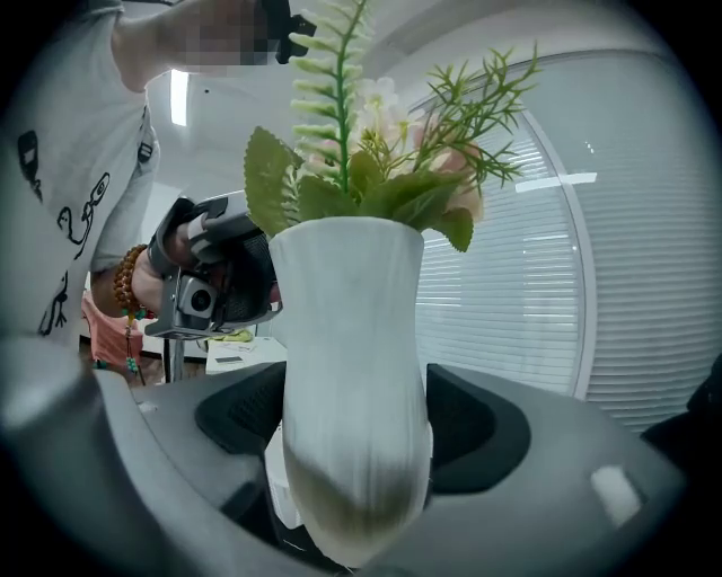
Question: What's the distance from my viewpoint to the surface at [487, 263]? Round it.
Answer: 47 cm.

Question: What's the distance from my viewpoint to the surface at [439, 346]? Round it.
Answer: 54 cm.

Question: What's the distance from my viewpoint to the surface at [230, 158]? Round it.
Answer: 232 cm.

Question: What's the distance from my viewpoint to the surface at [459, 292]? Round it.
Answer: 53 cm.

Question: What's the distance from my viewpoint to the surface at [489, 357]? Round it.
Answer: 42 cm.

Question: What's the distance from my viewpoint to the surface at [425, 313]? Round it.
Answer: 60 cm.

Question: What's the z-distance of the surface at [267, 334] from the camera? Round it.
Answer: 205 cm.

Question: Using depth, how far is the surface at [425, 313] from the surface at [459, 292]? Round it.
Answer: 15 cm.

